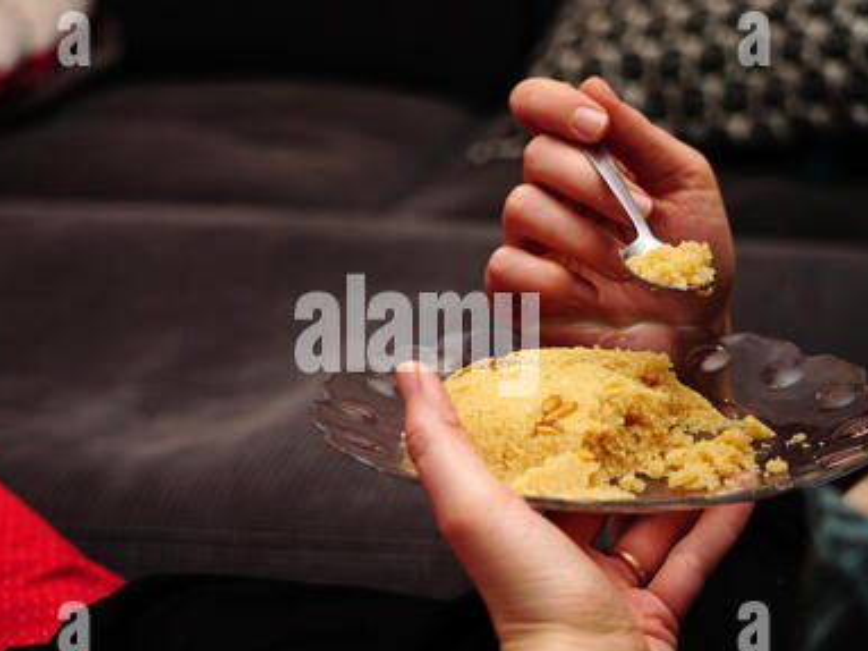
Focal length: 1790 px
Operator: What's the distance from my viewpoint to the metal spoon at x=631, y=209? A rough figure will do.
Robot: 65 cm
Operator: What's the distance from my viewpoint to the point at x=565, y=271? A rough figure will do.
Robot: 69 cm
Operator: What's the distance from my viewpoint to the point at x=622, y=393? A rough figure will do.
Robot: 60 cm
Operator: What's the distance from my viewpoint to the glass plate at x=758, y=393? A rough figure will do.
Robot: 64 cm
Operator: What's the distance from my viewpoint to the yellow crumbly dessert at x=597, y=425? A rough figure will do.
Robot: 58 cm
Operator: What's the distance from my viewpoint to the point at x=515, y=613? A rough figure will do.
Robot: 53 cm
